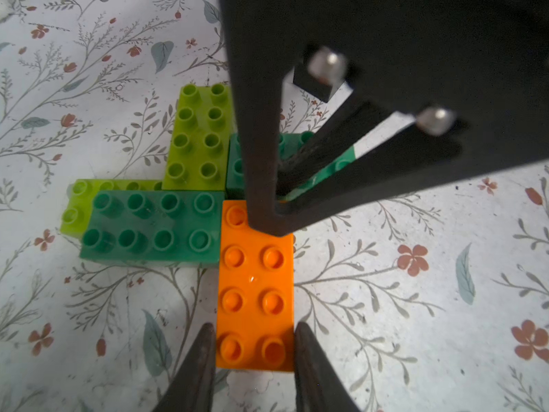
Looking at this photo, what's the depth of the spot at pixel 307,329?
0.088 m from the camera.
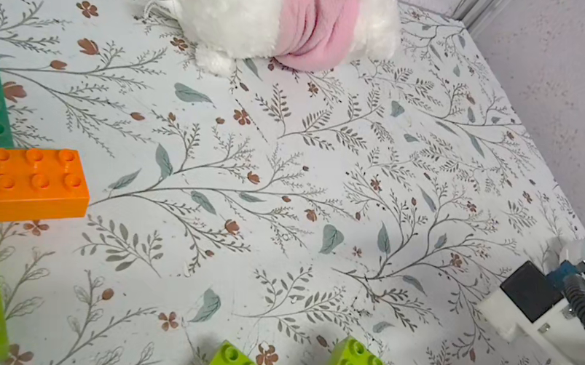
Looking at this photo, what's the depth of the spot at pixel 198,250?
0.337 m from the camera.
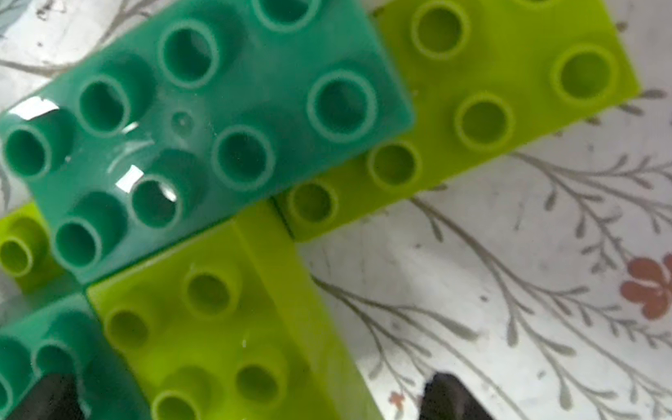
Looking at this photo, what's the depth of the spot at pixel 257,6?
0.072 m from the camera.
